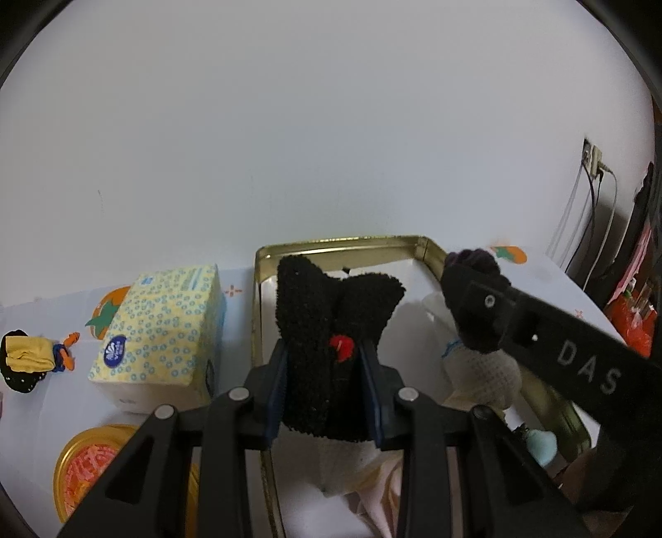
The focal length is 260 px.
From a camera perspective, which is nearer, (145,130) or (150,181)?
(145,130)

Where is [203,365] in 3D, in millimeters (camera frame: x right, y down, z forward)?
(-82, 57, 150)

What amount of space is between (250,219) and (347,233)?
0.384ft

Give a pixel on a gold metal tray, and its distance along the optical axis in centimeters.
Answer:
(339, 244), 27.3 centimeters

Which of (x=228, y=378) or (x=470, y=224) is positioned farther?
(x=470, y=224)

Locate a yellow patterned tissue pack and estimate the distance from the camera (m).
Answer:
[161,335], 0.141 m

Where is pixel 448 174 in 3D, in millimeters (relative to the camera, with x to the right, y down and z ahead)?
(158, -136, 278)

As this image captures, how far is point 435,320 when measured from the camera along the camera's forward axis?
0.199 meters

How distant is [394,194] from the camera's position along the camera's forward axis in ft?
0.938

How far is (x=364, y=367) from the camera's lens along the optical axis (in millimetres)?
95

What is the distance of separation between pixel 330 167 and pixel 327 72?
0.347 feet

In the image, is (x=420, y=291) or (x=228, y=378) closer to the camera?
(x=228, y=378)

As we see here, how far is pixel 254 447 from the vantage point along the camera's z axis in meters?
0.066

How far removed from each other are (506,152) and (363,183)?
23.4cm

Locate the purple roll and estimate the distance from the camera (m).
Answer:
(475,258), 0.134 m

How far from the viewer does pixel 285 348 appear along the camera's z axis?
0.107 metres

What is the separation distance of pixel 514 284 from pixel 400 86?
0.970 ft

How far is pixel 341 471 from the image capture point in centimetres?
10.1

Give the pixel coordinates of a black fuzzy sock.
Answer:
(331, 326)

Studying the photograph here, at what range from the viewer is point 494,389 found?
0.402 feet

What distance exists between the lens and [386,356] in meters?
0.198
